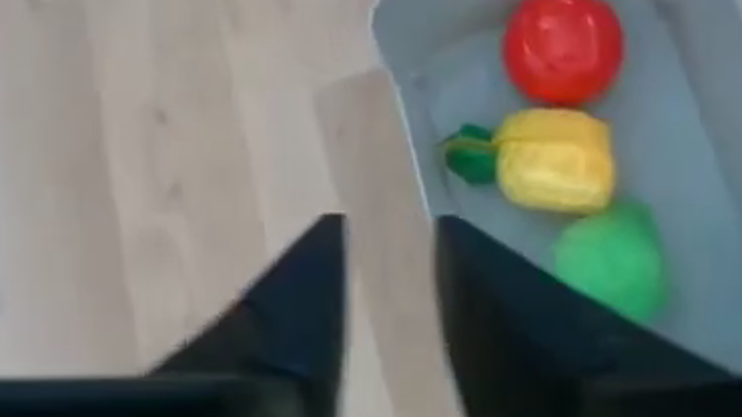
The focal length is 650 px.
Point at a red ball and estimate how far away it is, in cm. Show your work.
Position in the image: (562, 47)
Endpoints: (502, 48), (622, 48)
Apparent size = 622 - 502 = 120 px
Actual size ≈ 5.2 cm
Depth = focal length * actual size / apparent size = 650 * 5.2 / 120 = 28.2 cm
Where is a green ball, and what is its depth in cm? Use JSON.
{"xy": [612, 259], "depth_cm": 25.8}
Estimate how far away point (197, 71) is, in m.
0.396
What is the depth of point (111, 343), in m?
0.381
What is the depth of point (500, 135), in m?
0.298
